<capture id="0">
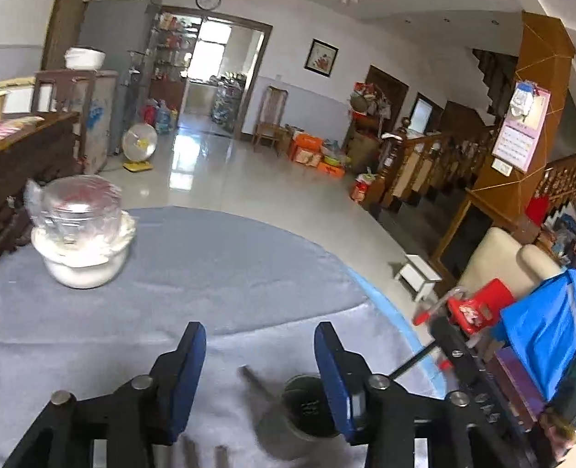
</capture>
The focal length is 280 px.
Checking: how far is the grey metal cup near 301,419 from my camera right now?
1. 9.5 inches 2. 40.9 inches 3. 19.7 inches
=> 1.
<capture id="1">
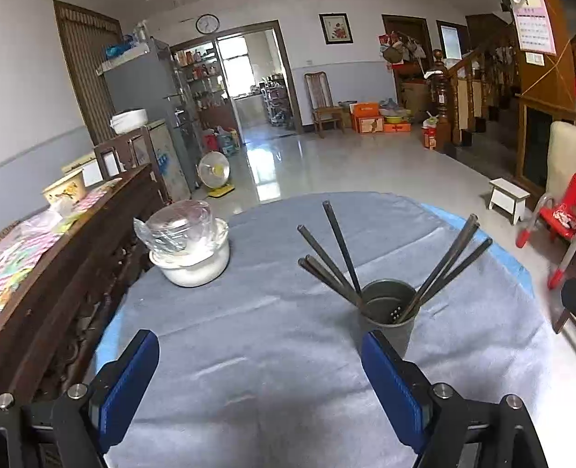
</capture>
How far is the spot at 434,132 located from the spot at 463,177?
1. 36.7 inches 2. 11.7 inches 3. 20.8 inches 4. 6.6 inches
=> 1.
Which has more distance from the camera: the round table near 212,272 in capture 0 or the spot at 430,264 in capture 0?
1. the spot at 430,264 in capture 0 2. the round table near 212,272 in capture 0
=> 1.
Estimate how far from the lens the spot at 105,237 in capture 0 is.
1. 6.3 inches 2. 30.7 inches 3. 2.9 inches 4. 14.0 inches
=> 4.
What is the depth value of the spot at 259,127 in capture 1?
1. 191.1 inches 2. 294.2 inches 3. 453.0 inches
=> 1.
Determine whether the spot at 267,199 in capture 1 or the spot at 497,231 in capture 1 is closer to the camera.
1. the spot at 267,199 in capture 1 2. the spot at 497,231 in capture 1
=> 2.
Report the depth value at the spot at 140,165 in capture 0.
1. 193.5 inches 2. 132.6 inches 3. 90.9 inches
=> 3.
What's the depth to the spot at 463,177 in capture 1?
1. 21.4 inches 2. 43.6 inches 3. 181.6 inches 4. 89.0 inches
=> 4.
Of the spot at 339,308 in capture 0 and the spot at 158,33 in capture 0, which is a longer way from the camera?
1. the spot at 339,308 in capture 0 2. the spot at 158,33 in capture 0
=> 2.
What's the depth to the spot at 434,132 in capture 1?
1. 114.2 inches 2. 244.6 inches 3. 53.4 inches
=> 1.
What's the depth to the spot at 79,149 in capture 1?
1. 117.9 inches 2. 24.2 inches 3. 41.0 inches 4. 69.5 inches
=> 4.
